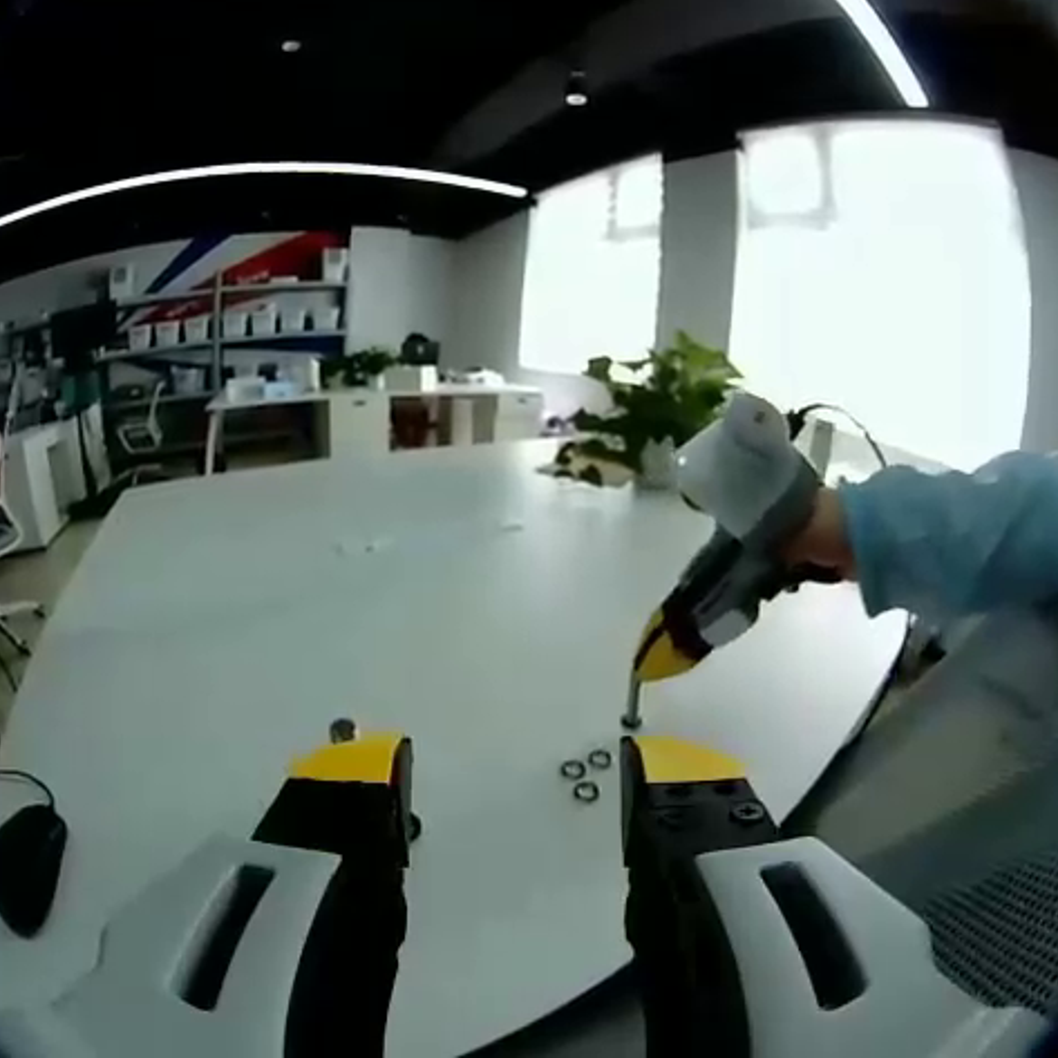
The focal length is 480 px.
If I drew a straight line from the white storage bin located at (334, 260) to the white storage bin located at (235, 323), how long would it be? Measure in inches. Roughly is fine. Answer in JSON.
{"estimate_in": 52}
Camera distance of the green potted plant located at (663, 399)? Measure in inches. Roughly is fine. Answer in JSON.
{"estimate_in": 37}
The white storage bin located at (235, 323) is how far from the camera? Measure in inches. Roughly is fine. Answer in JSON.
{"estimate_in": 164}
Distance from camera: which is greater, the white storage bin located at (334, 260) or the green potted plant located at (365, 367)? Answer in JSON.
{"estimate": "white storage bin"}
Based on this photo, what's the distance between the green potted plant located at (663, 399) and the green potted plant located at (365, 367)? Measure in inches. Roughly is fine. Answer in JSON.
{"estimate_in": 113}
